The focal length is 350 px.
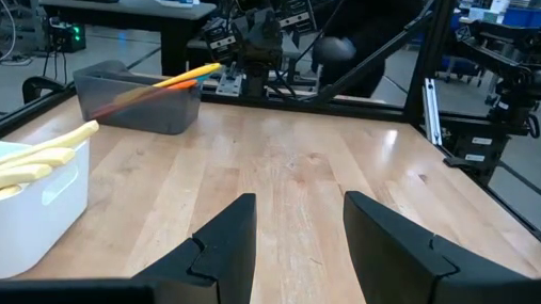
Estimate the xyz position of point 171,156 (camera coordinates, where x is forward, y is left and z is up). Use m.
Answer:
(0.500, 0.144, -0.006)

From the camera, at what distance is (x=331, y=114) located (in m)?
0.754

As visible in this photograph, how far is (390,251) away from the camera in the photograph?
74 millimetres

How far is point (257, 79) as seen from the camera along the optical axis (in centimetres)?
73.7

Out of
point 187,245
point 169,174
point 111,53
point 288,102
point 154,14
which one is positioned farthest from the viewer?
point 111,53

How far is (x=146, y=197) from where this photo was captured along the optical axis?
400mm

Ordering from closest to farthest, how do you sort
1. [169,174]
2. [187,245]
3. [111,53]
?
[187,245], [169,174], [111,53]

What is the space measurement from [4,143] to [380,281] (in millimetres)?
412

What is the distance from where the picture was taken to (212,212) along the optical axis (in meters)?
0.390

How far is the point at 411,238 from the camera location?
7.3 cm

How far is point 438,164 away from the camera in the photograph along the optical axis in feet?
1.916

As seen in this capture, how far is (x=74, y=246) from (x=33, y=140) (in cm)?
25.9

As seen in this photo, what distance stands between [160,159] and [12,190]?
0.781ft

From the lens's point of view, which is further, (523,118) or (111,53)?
(111,53)

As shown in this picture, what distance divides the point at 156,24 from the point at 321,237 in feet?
2.850

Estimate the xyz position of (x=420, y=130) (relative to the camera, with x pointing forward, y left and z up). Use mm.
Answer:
(739, -320, 46)

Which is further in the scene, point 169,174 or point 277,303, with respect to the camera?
point 169,174

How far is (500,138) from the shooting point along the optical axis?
0.782 metres

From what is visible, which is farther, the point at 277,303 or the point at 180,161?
the point at 180,161

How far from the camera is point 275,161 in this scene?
1.724 ft

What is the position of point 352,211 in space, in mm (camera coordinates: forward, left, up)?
(97, -23, -17)

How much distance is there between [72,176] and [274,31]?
1.192 feet

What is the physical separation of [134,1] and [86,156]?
937 mm
